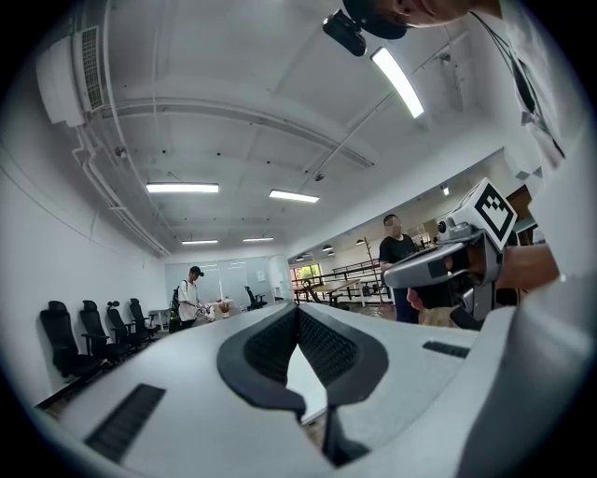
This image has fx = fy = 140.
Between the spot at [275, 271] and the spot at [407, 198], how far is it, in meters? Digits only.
5.52
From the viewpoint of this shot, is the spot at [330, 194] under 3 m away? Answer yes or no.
No
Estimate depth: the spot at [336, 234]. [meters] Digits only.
4.40
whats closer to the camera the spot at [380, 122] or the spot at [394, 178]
spot at [380, 122]
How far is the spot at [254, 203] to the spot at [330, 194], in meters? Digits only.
2.47
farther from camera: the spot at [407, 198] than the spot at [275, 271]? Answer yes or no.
No
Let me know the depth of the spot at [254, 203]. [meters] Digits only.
4.29
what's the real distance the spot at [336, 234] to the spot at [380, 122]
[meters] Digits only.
3.20
